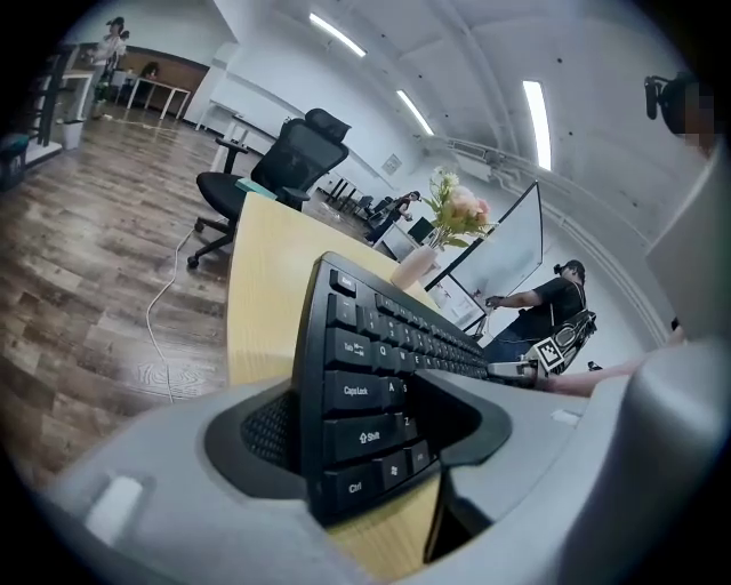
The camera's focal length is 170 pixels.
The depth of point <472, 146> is 8.7 feet.
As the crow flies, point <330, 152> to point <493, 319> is 11.2 feet.
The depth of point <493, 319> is 8.8 feet.
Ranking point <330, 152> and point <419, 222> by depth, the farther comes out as point <419, 222>.
